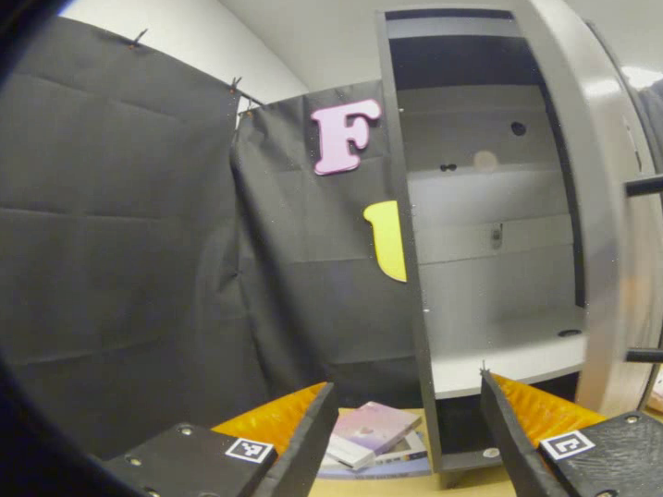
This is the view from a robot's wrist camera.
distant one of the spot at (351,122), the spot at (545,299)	the spot at (351,122)
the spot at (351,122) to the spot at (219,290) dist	88.4 cm
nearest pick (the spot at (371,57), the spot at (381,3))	the spot at (381,3)
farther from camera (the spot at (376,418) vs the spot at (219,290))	the spot at (219,290)
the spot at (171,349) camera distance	77.1 cm
